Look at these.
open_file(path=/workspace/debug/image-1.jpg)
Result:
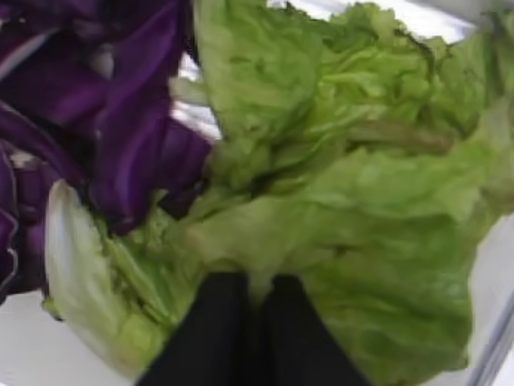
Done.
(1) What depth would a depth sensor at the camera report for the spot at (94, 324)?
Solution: about 19.5 cm
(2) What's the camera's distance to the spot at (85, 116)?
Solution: about 19.3 cm
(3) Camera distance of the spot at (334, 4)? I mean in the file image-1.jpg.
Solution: about 19.2 cm
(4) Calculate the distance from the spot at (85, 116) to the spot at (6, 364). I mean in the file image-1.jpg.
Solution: about 8.6 cm
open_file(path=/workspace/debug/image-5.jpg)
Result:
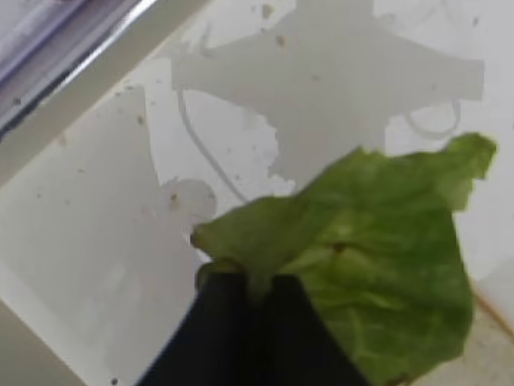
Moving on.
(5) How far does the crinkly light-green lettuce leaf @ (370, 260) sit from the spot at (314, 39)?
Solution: about 9.4 cm
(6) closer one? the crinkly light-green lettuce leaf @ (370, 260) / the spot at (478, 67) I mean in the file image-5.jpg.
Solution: the crinkly light-green lettuce leaf @ (370, 260)
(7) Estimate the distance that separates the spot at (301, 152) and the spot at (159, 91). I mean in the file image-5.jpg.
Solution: about 4.6 cm
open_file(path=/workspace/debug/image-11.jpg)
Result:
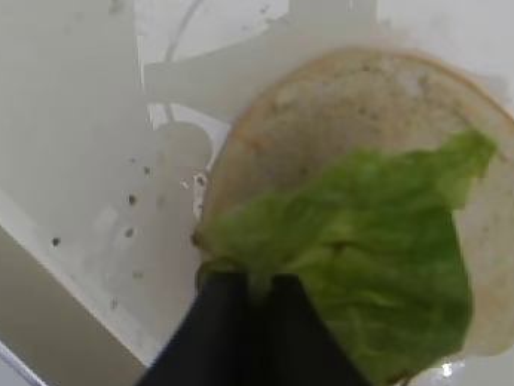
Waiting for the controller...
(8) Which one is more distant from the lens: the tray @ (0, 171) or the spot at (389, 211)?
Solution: the tray @ (0, 171)
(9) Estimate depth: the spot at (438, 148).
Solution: about 16.3 cm
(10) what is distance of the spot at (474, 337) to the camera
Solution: about 18.4 cm
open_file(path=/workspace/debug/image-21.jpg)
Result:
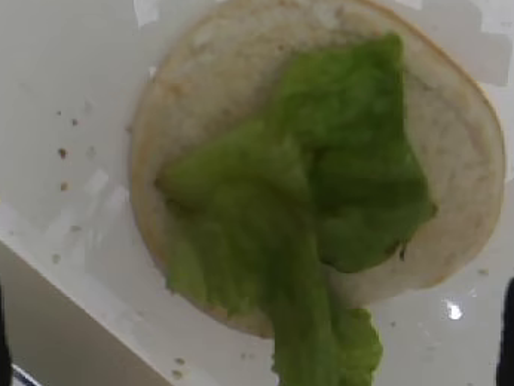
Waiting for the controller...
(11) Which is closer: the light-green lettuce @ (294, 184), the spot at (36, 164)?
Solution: the light-green lettuce @ (294, 184)
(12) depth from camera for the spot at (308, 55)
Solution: about 16.1 cm
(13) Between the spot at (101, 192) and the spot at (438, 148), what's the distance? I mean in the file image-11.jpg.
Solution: about 8.9 cm
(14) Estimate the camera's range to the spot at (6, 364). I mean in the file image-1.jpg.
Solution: about 22.8 cm
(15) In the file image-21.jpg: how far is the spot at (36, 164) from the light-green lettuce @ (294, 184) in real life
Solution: about 7.7 cm
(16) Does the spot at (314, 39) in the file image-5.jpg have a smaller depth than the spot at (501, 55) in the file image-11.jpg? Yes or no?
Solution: no
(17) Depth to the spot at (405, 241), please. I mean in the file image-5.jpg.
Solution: about 12.8 cm
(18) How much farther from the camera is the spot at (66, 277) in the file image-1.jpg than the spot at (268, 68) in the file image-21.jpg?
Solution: 3.1 cm
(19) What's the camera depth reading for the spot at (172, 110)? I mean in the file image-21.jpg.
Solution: about 17.1 cm
